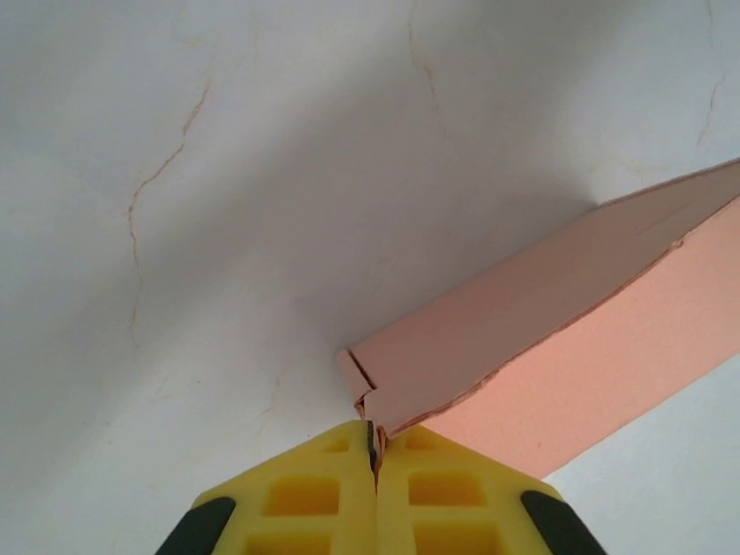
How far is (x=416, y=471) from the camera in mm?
71

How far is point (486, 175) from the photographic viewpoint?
0.227 metres

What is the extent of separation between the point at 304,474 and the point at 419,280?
0.511ft

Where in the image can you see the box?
[555,348]

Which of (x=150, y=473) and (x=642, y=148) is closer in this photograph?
(x=150, y=473)

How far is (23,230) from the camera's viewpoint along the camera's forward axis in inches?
7.97

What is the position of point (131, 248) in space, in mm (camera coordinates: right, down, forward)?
(-110, -13, 207)

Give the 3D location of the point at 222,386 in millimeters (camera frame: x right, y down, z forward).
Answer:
(-68, 50, 207)

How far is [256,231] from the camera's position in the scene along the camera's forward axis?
213 mm

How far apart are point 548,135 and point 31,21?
253 millimetres

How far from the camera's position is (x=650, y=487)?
22.6 centimetres

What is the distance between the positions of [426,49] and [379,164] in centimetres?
6.5

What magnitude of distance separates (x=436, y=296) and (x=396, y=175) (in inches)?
2.45

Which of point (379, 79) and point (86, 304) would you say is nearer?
point (86, 304)

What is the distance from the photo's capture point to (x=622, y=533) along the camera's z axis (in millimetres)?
223

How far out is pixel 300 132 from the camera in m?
0.218

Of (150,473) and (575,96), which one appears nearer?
(150,473)

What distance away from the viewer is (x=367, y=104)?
0.223m
